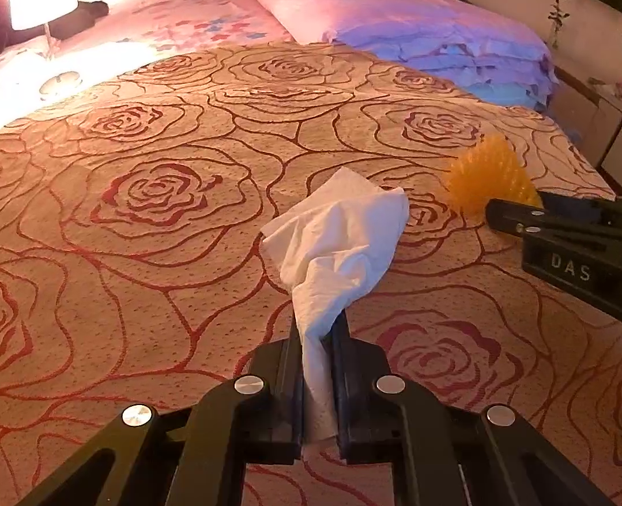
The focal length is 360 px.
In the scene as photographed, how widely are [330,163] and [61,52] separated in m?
1.12

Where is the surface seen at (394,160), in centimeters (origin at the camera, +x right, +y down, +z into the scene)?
(5.6, -6.2, 23.1)

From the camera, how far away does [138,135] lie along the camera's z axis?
229mm

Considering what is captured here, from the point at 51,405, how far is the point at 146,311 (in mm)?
64

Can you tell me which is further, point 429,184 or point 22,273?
point 429,184

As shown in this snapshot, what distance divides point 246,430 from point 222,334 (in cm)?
7.9

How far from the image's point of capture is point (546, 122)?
12.33 inches

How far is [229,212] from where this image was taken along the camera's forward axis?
18.8cm

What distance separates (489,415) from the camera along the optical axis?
0.209 ft

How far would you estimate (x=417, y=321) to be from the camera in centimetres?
15.5

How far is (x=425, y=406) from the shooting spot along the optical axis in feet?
0.23

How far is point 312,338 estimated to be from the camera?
9.7 centimetres

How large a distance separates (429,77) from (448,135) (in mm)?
167

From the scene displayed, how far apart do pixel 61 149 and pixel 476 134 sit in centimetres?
34.0

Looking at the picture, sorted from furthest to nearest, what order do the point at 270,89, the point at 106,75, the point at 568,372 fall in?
the point at 106,75 → the point at 270,89 → the point at 568,372

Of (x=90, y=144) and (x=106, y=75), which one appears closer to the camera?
(x=90, y=144)

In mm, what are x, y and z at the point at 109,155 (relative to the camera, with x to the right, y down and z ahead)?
(-141, -66, 212)

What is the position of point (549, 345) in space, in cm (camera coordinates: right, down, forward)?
(12.2, 5.0, 14.9)

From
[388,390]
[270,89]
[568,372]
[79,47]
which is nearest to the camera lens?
[388,390]

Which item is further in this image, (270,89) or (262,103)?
(270,89)

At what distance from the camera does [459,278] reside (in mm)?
173

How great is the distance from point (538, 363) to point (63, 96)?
863 millimetres

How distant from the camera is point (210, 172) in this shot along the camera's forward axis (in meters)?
0.21
